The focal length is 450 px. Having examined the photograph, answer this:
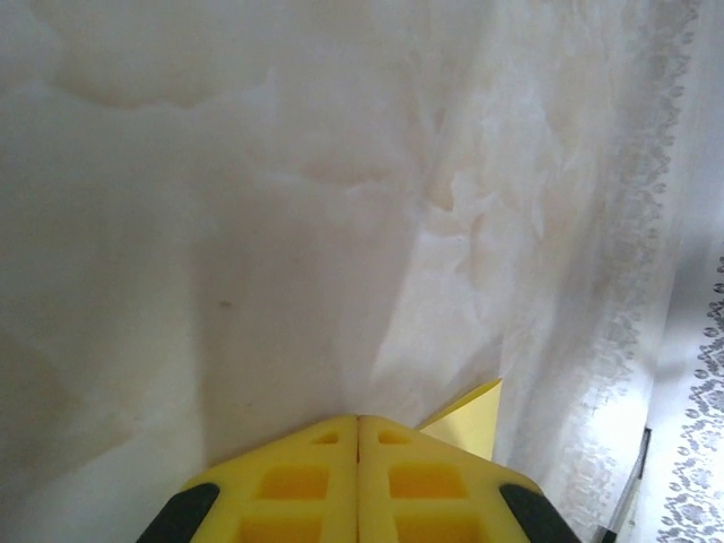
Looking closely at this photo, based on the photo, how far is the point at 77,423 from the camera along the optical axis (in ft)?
0.182

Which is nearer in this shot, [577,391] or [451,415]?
[451,415]

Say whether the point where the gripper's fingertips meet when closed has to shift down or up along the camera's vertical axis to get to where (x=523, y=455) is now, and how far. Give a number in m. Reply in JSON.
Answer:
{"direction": "down", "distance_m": 0.047}

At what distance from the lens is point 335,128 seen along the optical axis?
3.10 inches

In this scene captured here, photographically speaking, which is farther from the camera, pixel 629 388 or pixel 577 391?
pixel 629 388

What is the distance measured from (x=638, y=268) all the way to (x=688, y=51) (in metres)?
0.164

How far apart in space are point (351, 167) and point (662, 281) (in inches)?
19.02

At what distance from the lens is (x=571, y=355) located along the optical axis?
229 mm

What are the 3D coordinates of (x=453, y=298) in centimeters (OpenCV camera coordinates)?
(2.7, 0.6, 12.3)

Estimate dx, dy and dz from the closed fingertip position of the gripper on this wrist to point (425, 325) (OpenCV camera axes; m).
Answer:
(0.018, -0.021, 0.021)

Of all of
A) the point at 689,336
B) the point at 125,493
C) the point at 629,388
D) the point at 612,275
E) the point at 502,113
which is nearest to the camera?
the point at 125,493

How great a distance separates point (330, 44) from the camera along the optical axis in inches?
2.94

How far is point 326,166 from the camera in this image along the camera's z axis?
0.259ft

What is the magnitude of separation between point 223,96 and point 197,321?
0.032 meters

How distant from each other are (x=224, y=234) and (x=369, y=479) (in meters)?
0.042

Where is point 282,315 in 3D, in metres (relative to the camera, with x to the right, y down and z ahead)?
(-0.013, 0.007, 0.077)

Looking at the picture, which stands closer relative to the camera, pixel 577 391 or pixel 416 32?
pixel 416 32

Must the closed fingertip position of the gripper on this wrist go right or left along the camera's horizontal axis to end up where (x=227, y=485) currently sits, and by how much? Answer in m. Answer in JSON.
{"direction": "left", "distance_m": 0.019}

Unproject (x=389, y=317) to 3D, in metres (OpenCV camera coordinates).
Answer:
(0.008, 0.010, 0.102)

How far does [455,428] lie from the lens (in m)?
0.134

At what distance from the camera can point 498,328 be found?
5.91 inches

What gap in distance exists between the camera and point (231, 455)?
75 millimetres

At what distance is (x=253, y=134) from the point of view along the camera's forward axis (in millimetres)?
67

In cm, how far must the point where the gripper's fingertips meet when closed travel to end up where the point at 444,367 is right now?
4.2

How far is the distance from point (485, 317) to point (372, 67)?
87 mm

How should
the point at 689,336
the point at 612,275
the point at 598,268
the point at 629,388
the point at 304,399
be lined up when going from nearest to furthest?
the point at 304,399 → the point at 598,268 → the point at 612,275 → the point at 629,388 → the point at 689,336

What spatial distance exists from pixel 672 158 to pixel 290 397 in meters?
0.406
